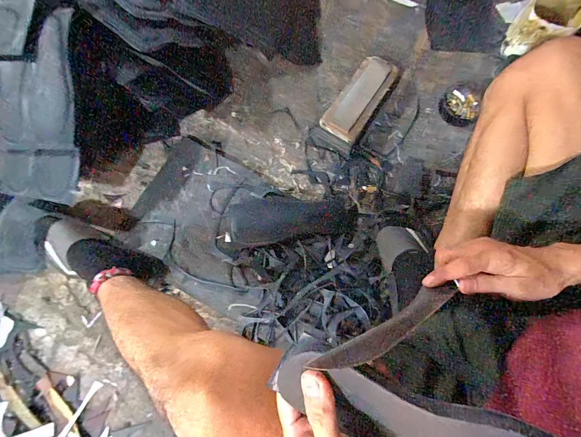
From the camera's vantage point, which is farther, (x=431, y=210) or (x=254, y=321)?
(x=431, y=210)

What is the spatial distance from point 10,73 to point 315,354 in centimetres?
72.7

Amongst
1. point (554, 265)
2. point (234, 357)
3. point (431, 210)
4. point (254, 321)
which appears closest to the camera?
point (234, 357)

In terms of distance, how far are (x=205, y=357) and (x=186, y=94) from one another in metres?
0.595

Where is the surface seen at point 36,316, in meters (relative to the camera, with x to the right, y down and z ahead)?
(-0.508, 0.196, 0.595)

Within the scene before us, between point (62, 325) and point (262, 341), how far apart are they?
39.6cm

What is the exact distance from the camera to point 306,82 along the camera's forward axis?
732mm

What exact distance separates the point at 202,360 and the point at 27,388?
57.7 centimetres

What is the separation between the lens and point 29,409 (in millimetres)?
580

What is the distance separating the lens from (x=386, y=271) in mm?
579

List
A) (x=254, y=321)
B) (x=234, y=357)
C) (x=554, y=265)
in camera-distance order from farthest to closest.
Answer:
1. (x=254, y=321)
2. (x=554, y=265)
3. (x=234, y=357)

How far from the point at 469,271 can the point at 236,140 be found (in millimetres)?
555

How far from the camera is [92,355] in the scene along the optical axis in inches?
22.83

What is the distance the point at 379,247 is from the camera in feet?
1.964

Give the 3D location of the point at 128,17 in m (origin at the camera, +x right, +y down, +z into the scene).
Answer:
(-0.319, -0.396, 0.586)

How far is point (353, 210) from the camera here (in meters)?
0.648

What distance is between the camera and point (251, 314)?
1.919 ft

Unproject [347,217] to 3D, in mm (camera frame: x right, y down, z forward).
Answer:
(122, -3, 639)

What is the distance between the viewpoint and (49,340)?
1.921ft

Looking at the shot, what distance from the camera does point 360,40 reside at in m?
0.836

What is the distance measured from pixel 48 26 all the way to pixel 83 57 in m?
0.063

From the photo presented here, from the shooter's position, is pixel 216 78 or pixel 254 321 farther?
pixel 216 78

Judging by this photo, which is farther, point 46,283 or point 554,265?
point 46,283
